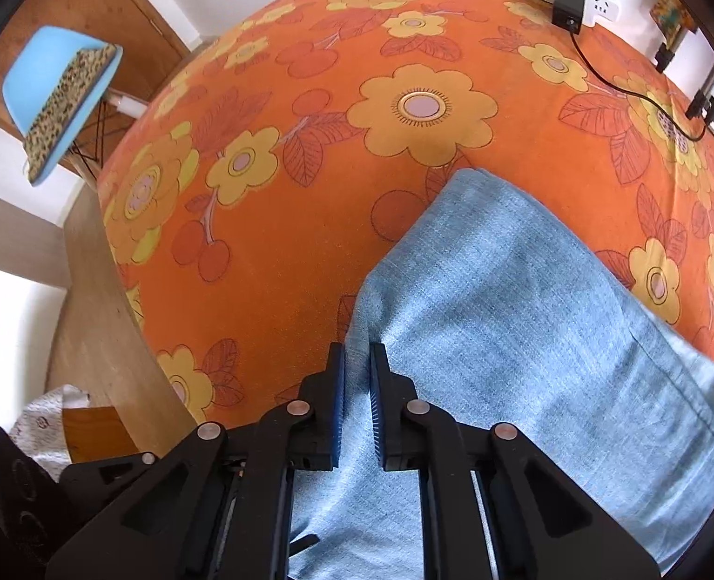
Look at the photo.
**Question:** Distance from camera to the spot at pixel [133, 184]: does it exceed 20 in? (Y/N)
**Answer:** N

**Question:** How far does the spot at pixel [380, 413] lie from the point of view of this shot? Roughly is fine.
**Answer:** Maybe 8 cm.

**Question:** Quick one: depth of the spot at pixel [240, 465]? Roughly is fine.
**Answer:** Roughly 6 cm.

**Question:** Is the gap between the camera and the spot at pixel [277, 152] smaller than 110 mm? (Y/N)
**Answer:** N

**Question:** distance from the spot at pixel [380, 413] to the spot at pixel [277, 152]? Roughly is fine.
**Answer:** About 18 cm apart.

